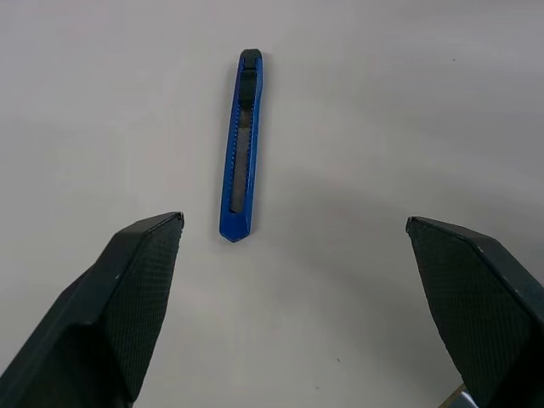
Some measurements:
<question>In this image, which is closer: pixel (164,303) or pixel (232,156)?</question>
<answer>Pixel (164,303)</answer>
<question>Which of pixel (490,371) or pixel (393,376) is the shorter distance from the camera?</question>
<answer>Pixel (490,371)</answer>
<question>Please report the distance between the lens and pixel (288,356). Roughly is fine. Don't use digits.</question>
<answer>One hundred twenty-two millimetres</answer>
